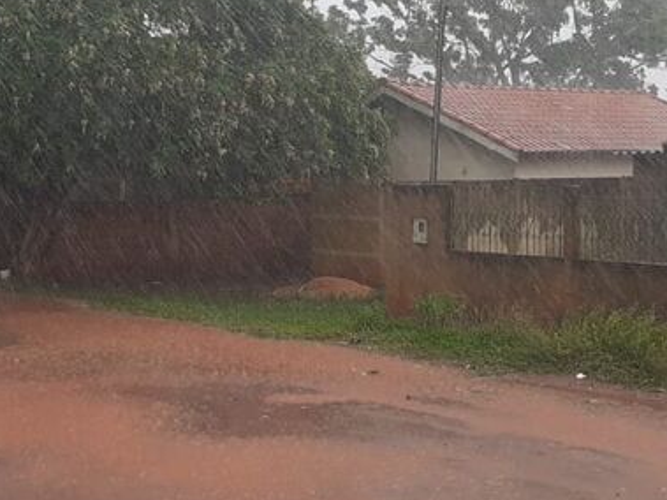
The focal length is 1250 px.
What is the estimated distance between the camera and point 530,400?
10381 millimetres

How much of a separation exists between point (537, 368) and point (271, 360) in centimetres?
261

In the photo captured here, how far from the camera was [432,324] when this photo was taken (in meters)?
13.8

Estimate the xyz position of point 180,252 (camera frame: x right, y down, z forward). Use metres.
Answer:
(-2.58, 0.04, 21.20)

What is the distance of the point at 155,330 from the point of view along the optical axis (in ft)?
48.9

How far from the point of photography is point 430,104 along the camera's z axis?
20.8 metres

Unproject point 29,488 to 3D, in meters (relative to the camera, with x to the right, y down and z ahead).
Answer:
(-1.73, 1.35, 7.15)

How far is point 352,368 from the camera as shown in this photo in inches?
470

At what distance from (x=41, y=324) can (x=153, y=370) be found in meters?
4.06

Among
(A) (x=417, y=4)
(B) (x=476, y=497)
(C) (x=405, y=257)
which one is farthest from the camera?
(A) (x=417, y=4)

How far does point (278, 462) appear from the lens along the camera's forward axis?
25.9 feet

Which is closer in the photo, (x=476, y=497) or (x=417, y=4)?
(x=476, y=497)

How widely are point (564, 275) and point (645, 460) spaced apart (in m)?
4.96

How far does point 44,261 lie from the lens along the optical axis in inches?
819

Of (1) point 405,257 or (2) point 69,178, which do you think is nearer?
(1) point 405,257

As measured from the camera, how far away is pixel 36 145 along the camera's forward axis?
681 inches

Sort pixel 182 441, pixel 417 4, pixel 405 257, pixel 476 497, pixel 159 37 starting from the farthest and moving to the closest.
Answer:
pixel 417 4, pixel 159 37, pixel 405 257, pixel 182 441, pixel 476 497

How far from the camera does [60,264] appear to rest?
822 inches

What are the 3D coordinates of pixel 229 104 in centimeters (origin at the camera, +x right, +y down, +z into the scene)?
(-148, -207, 1789)

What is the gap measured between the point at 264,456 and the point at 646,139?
16.1 m

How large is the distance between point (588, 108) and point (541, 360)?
494 inches

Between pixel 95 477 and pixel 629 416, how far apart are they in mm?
4389

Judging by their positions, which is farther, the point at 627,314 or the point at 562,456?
the point at 627,314
